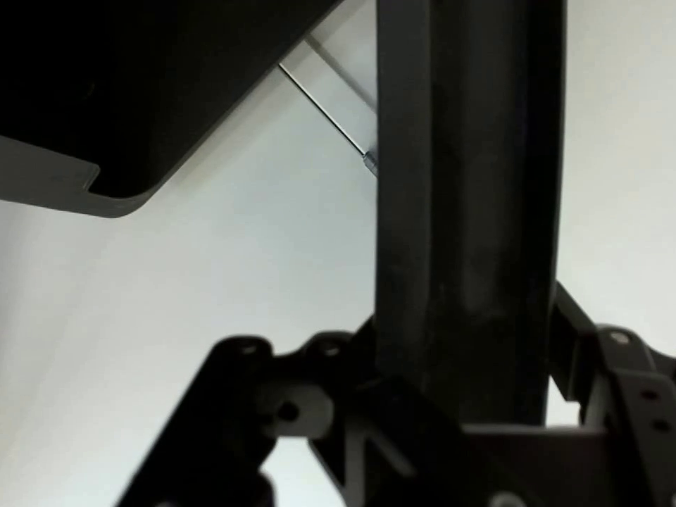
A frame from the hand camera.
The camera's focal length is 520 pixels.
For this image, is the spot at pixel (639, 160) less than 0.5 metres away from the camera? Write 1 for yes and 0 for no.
0
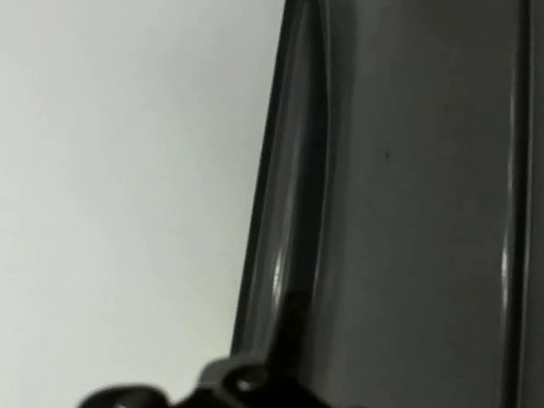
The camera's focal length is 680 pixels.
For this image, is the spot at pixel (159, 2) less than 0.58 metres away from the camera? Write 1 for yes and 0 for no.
0
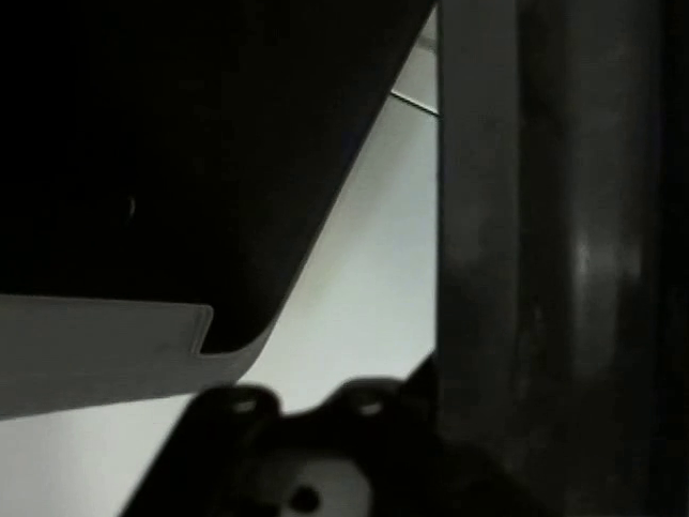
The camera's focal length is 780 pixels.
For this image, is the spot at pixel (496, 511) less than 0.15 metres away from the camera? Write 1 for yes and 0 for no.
1
